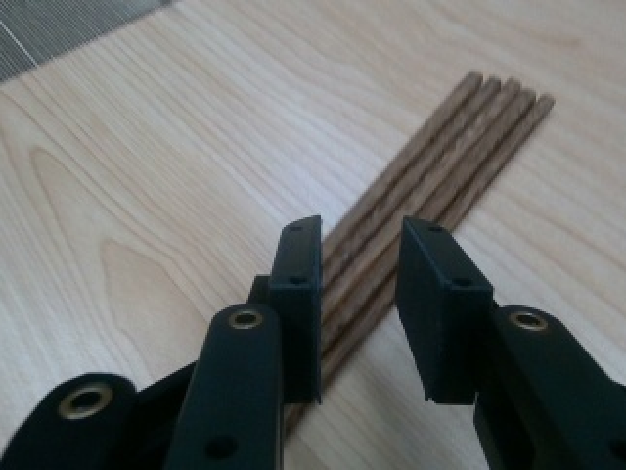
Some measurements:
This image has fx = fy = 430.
- Point (339, 171) vs point (190, 341): is the first one nearer the camera?
- No.
- Find the depth of point (546, 165). Give it in m. Tell me briefly.
- I'd estimate 0.167 m.
- Say the depth of the chopsticks at (433, 165). Give it in m. Tell me briefly.
- 0.161 m or so.
- Estimate how far the chopsticks at (433, 165) lies from point (546, 165) in the physical scene. Give it in m. Tell me briefly.
- 0.047 m or so.
- Looking at this photo, what's the depth of point (611, 416)? Give it in m. Tell me briefly.
- Point (611, 416) sits about 0.050 m away.
- Depth-wise, which is further back, point (544, 412) or point (137, 132)? Tell me briefly.
- Probably point (137, 132).
- If I drew a straight line from point (544, 412) to point (137, 132), how long would it be? Give it in m. Tell me briefly.
- It's about 0.175 m.
